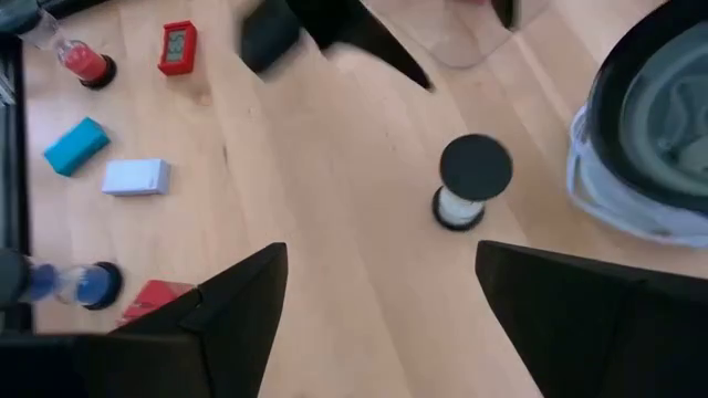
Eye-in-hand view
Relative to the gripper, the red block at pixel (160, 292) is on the left.
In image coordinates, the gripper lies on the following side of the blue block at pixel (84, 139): right.
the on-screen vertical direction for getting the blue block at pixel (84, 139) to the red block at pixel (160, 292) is down
